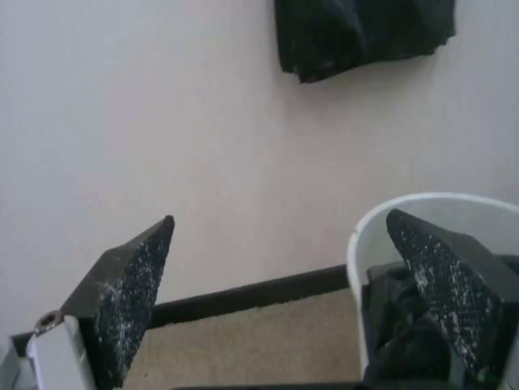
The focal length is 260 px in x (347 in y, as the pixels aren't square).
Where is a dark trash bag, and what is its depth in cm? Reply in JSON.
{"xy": [327, 37], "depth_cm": 41.9}
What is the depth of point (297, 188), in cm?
57.4
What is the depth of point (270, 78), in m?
0.488
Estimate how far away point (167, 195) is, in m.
0.556
